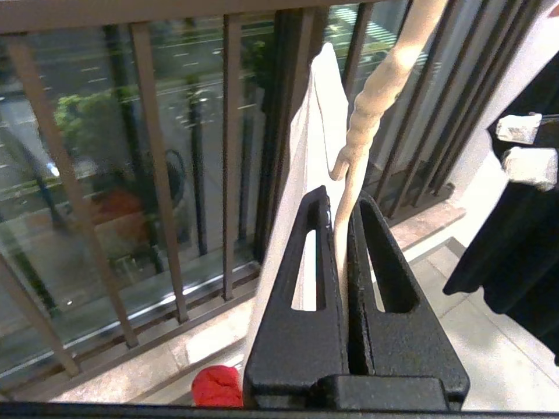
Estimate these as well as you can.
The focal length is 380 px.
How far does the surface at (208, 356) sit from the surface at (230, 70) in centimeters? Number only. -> 71.1
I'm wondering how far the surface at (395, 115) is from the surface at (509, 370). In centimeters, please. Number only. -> 105.1
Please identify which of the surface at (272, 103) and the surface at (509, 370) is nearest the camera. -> surface at (272, 103)
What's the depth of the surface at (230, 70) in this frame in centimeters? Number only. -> 58.3
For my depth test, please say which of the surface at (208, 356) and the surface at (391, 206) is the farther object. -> surface at (391, 206)
